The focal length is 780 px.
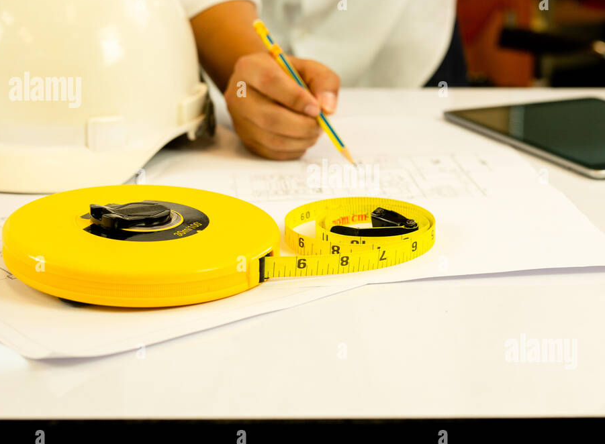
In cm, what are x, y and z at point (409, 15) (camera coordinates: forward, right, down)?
(134, 19, -36)

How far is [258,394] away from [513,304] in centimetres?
20

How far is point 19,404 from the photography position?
0.42m

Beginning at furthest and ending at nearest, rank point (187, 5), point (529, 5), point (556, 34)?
point (529, 5)
point (556, 34)
point (187, 5)

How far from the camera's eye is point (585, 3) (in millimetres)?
4064

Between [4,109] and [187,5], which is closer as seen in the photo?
[4,109]

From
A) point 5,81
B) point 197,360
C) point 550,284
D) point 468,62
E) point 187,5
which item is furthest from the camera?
point 468,62

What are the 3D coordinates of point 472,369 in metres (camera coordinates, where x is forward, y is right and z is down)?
(0.45, 0.10, 0.09)

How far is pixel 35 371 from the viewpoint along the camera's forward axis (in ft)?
1.49

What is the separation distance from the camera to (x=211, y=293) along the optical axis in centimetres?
51

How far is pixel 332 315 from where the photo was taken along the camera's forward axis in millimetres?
520

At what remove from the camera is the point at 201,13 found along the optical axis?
1001 mm

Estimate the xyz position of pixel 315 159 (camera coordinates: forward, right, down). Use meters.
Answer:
(0.86, 0.01, -0.07)

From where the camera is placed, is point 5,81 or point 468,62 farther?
point 468,62

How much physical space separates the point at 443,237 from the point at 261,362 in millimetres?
227

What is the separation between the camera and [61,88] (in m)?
0.73

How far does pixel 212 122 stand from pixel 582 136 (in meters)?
0.43

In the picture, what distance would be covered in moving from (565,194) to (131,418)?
488mm

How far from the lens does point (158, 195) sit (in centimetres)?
62

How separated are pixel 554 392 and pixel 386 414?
10cm

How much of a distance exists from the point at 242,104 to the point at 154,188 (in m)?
0.24

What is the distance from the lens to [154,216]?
21.5 inches

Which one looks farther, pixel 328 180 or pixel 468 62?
pixel 468 62
